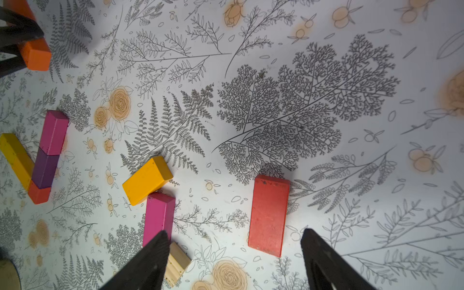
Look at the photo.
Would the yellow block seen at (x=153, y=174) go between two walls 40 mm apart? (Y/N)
Y
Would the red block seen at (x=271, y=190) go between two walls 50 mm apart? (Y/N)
Y
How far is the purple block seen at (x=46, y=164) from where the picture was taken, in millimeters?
Close to 257 mm.
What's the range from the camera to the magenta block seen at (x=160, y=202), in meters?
About 0.18 m from the camera.
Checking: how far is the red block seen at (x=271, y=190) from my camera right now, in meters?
Maybe 0.14 m.
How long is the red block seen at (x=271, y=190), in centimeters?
I make the red block seen at (x=271, y=190) about 6 cm.
